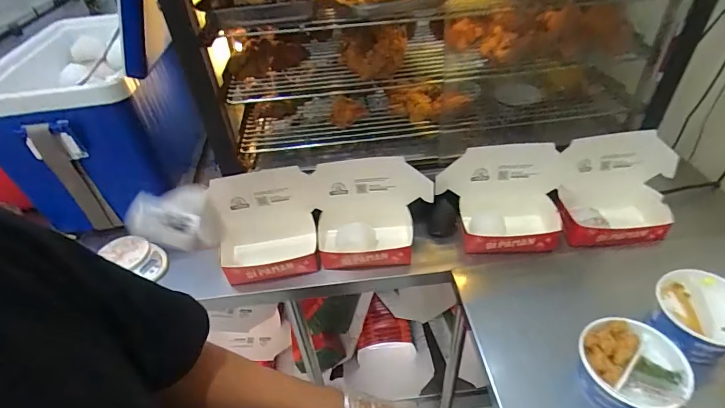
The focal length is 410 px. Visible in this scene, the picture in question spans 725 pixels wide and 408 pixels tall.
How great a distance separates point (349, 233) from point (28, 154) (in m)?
0.635

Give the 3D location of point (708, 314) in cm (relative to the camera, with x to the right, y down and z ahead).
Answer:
(50.6, 16.2, 58.6)

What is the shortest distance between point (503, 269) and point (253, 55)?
67.0 cm

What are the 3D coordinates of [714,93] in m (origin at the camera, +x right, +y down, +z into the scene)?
(0.894, -0.281, 1.020)

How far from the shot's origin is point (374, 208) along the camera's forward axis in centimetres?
84.3

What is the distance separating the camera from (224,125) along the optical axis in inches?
29.85

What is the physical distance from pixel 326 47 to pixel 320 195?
1.089 feet

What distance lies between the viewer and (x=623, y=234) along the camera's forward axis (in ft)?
2.464

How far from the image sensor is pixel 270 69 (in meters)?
0.840

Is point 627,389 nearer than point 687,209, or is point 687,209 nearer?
point 627,389

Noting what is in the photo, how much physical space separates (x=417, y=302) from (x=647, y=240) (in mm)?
671

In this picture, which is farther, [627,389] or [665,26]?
[665,26]

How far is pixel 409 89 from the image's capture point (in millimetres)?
849

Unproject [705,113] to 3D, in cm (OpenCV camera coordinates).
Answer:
(90.1, -23.6, 105.5)

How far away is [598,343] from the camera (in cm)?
53.7

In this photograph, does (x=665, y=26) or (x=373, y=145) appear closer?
(x=665, y=26)

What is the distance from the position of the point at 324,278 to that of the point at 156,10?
53.2 centimetres

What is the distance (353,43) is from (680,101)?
0.906 meters

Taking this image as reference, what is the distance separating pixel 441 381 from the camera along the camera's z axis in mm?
1207

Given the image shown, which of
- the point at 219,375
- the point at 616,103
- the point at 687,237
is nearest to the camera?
the point at 219,375

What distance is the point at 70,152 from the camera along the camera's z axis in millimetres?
807

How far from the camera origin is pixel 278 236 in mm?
875

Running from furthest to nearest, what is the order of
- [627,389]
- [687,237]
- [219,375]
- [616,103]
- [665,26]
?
[616,103] > [687,237] > [665,26] > [627,389] > [219,375]
